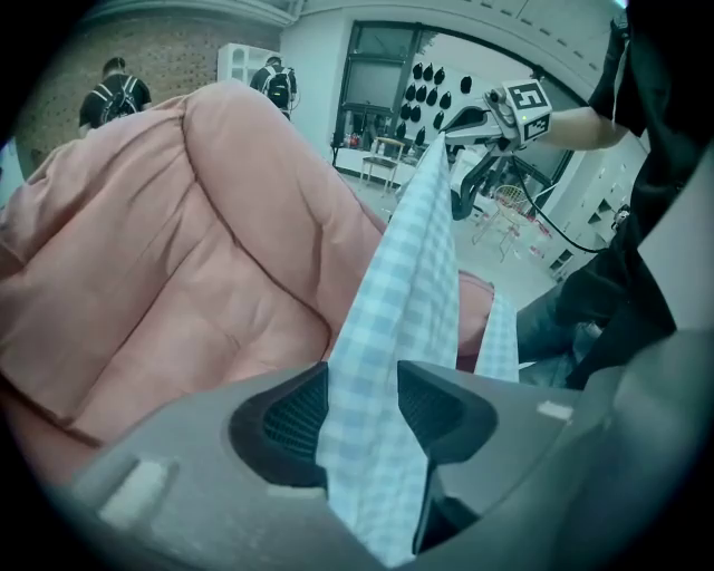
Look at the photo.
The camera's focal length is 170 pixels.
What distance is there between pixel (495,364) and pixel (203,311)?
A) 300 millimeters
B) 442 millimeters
B
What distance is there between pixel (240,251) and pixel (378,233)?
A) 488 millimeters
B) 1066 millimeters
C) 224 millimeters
C
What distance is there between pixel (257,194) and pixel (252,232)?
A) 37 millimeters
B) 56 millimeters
B
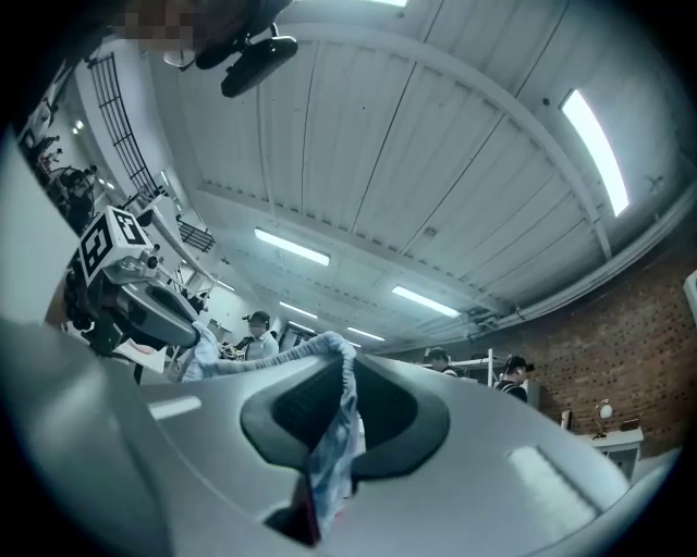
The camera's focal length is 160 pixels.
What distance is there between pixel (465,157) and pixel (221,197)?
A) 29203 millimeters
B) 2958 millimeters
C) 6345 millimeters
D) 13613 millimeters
B
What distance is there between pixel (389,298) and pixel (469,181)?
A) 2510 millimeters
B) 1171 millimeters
A
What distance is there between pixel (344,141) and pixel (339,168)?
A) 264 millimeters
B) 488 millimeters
A
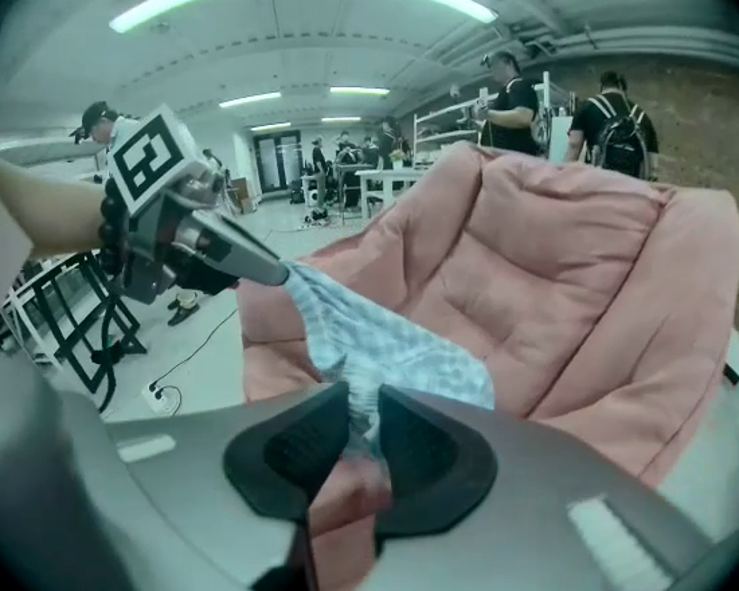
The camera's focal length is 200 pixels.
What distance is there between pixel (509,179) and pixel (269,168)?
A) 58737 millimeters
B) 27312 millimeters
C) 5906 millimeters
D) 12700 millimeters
C
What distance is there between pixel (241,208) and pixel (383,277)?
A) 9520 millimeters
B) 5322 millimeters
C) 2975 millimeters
B
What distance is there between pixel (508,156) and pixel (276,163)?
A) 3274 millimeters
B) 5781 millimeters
B
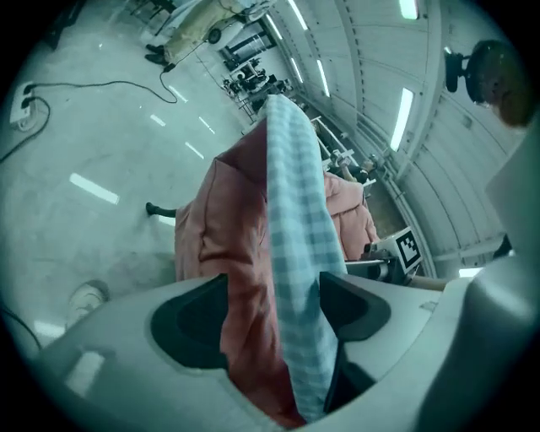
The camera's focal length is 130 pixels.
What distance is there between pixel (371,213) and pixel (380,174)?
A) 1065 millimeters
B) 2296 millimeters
A
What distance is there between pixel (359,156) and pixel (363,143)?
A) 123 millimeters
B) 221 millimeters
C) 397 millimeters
C
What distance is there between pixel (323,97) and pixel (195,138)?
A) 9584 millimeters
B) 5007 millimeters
B
